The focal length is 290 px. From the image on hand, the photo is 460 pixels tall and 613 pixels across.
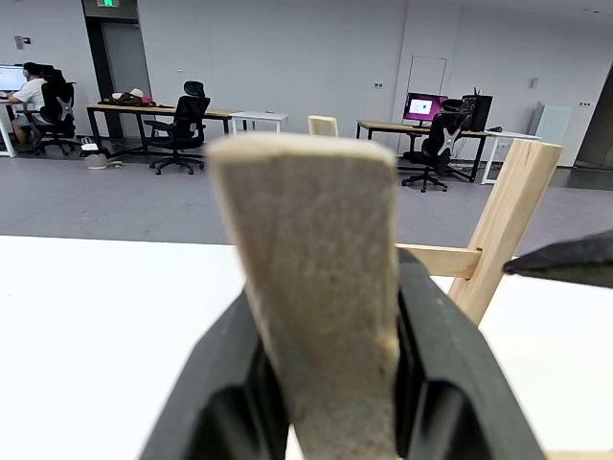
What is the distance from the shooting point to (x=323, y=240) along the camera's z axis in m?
0.05

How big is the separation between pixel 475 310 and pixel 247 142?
8.74 inches

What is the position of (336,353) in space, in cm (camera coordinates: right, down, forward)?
(0.3, 2.2, 5.8)

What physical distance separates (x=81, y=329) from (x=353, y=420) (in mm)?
397

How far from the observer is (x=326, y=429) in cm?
6.8

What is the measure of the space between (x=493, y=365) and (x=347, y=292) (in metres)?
0.03

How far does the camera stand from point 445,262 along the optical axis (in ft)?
0.69

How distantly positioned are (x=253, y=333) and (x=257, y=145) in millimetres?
37

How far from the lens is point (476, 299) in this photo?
214 millimetres

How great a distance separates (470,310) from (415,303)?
18.4cm

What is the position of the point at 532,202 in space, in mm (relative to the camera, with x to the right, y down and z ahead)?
(133, -27, 184)

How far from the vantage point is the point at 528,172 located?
179mm

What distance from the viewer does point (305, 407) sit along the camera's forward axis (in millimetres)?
65

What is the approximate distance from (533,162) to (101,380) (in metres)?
0.40

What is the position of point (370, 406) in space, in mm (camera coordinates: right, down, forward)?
(10, 35, 63)

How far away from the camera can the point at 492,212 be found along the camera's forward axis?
0.21 m

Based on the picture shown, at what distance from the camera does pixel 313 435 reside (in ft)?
0.23

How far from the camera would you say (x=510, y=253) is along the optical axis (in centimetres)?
20.0
